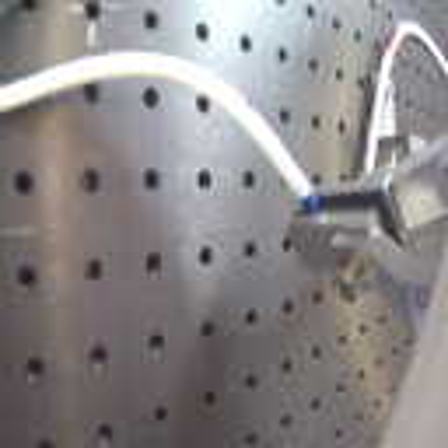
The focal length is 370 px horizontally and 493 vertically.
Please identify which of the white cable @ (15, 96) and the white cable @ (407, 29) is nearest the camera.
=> white cable @ (15, 96)
